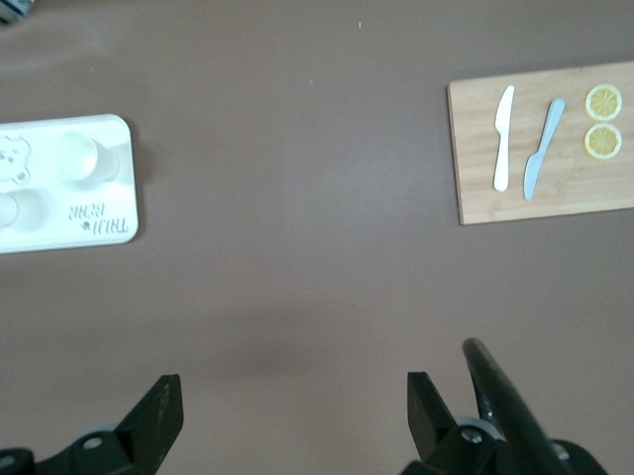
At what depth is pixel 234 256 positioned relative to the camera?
661 millimetres

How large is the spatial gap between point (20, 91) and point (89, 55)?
139mm

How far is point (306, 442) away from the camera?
0.66 meters

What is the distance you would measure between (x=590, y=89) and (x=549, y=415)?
0.55m

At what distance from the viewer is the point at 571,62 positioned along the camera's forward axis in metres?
0.64

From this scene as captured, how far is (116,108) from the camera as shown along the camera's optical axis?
0.66m

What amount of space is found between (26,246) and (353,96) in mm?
629

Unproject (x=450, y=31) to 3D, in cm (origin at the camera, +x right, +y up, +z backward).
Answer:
(22.2, 35.3, -64.4)

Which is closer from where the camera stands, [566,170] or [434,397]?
[434,397]

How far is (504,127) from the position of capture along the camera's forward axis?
0.63 m

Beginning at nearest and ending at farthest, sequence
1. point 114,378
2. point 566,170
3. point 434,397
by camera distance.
point 434,397
point 566,170
point 114,378

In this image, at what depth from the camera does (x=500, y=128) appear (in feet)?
2.07

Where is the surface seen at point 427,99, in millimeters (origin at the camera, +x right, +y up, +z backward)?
(183, 237, -646)

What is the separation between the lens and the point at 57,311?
0.67 meters

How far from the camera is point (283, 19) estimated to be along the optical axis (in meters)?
0.65

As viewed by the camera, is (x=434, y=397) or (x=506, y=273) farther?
(x=506, y=273)

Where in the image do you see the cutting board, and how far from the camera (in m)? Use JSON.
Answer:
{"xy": [540, 193], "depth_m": 0.632}

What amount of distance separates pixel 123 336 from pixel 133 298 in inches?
2.79
